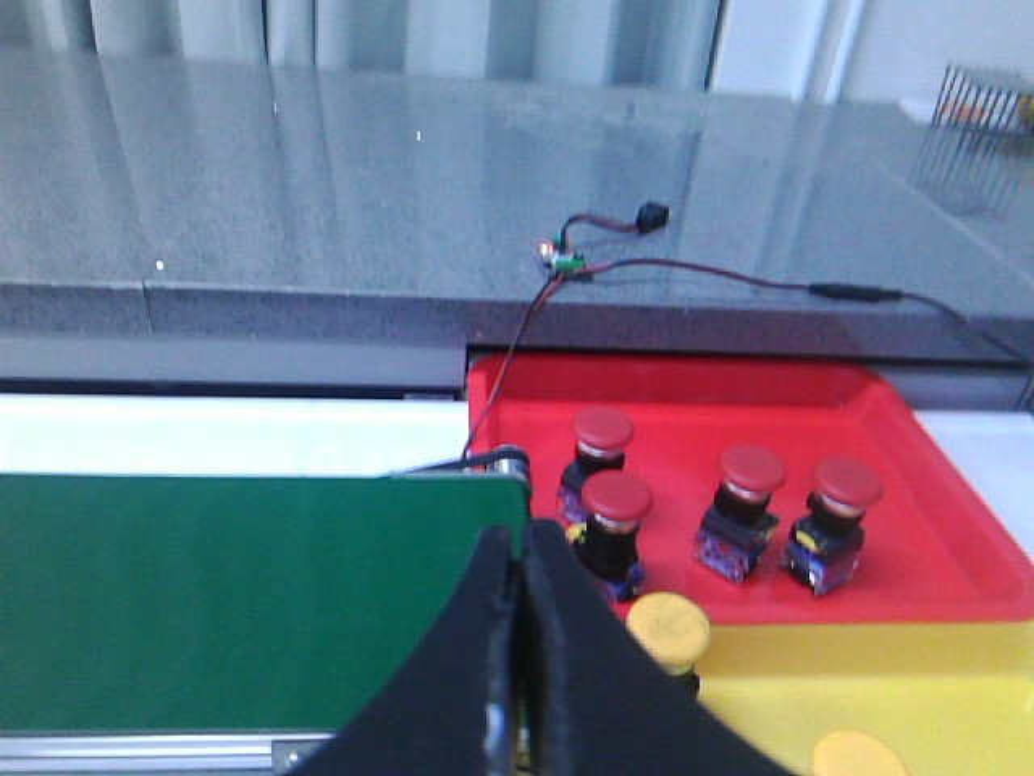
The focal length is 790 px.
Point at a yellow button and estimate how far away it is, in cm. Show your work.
Position in the image: (669, 623)
Edges: (642, 598), (699, 655)
Apparent span = sqrt((699 - 642)^2 + (655 - 598)^2) = 81 px
True span: about 3.4 cm
Distance from the camera = focal length * true span / apparent span = 790 * 3.4 / 81 = 33.2 cm
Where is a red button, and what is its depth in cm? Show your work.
Position in the image: (619, 497)
Edges: (585, 482), (648, 508)
Apparent span = sqrt((648 - 585)^2 + (508 - 482)^2) = 68 px
True span: about 3.6 cm
Distance from the camera = focal length * true span / apparent span = 790 * 3.6 / 68 = 41.8 cm
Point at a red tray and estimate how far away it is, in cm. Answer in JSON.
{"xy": [942, 561], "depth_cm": 49.9}
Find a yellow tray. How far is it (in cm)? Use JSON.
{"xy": [942, 694], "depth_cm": 42.2}
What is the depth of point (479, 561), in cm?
9.8
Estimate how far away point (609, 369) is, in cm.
60.9
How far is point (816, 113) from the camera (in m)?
1.07
